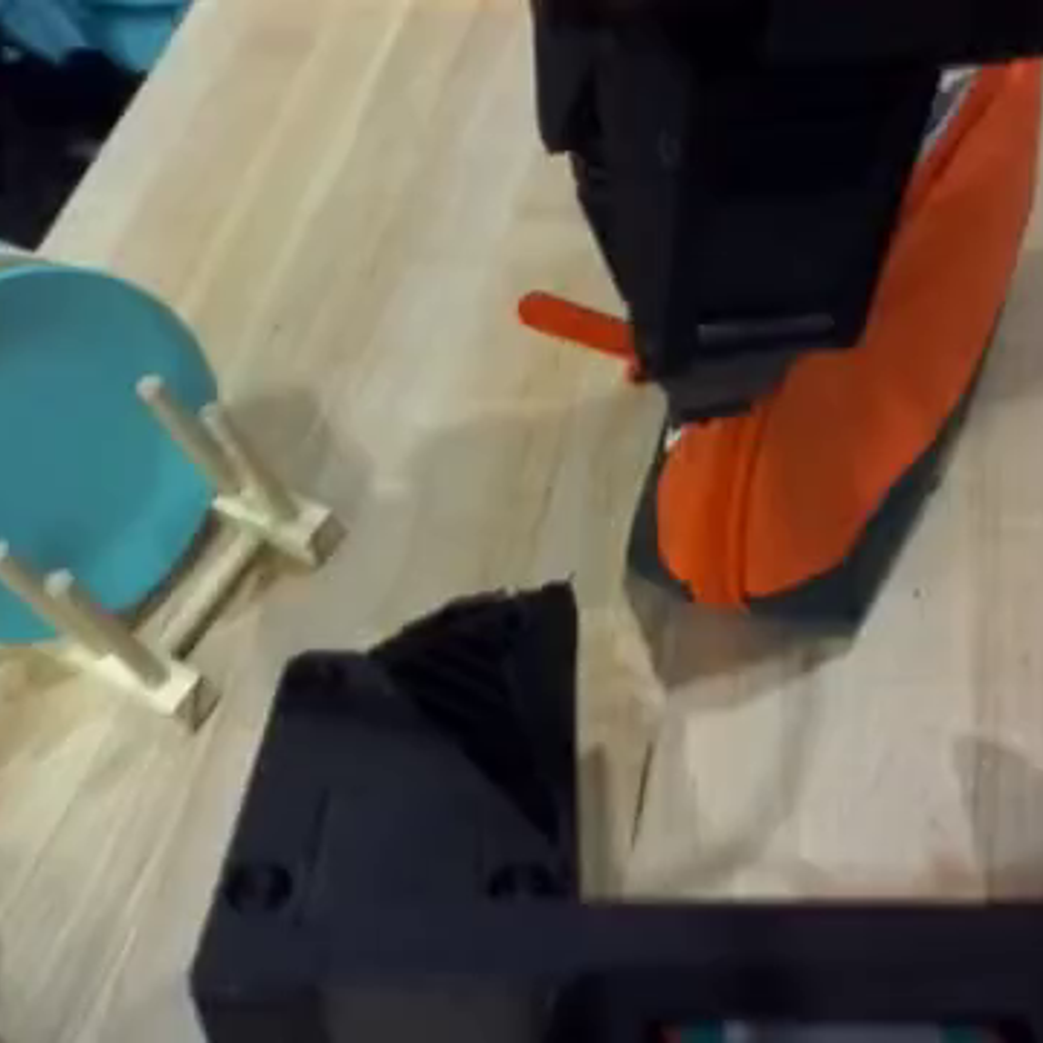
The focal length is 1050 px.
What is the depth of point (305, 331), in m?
0.428
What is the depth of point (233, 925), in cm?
11.6
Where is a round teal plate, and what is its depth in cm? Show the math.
Pixel: (13, 447)
Edges: (28, 270), (28, 641)
Apparent size = 641 − 270 = 371 px
Actual size ≈ 11.1 cm
Distance = focal length × actual size / apparent size = 1050 × 11.1 / 371 = 31.4 cm
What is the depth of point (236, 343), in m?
0.430
